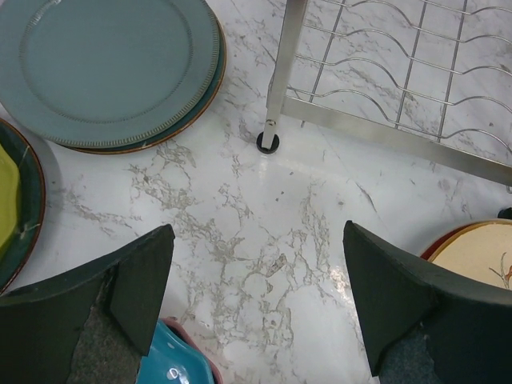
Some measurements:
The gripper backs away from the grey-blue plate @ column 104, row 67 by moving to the right.
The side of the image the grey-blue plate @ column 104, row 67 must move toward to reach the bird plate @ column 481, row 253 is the right.
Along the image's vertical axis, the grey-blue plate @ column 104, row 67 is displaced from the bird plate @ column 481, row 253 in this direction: up.
